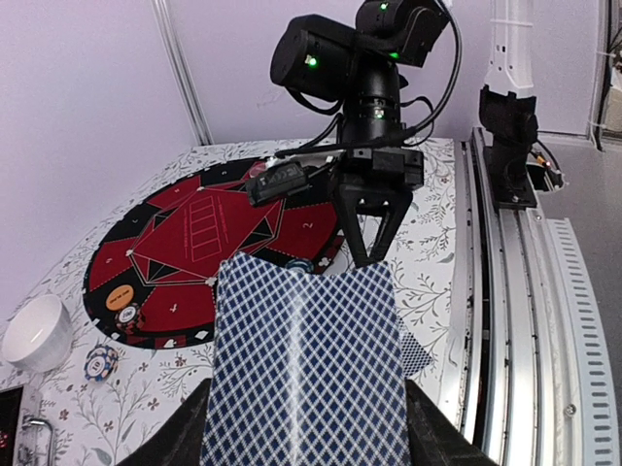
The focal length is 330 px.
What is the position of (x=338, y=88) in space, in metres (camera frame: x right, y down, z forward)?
(0.026, -0.119, 0.265)

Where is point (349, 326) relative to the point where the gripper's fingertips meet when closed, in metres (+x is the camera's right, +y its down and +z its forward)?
(0.012, -0.022, 0.005)

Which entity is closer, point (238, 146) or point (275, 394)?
point (275, 394)

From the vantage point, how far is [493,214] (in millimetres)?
419

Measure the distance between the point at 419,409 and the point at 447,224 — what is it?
0.388m

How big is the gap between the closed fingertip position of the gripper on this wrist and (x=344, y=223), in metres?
0.197

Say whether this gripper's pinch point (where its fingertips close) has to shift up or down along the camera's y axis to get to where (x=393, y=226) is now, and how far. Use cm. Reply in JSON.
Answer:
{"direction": "up", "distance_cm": 5.3}

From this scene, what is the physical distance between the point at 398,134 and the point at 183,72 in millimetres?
774

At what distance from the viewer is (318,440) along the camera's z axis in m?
0.074

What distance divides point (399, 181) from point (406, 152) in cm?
2.4

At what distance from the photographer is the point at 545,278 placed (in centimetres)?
31.0

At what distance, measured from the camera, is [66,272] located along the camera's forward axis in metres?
0.514

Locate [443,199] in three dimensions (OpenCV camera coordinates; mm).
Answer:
(204, -44, 470)

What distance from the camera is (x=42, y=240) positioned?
51.5 cm

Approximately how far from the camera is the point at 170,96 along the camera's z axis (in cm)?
80.7

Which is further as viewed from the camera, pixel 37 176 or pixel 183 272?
pixel 37 176

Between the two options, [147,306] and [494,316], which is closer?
[494,316]

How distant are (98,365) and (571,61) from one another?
95.6cm

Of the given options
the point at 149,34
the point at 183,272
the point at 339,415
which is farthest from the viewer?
the point at 149,34

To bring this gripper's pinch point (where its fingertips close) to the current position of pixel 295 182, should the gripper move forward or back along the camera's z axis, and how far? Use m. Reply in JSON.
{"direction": "forward", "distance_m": 0.174}

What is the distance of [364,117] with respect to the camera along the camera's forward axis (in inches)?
10.76

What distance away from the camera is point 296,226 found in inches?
19.10

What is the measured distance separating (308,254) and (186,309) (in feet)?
0.566

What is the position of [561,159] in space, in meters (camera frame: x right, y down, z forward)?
(0.480, -0.131, 0.494)

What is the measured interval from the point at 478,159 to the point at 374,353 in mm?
579

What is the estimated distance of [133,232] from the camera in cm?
57.1

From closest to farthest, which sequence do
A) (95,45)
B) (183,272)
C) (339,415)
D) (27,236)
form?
(339,415)
(183,272)
(27,236)
(95,45)
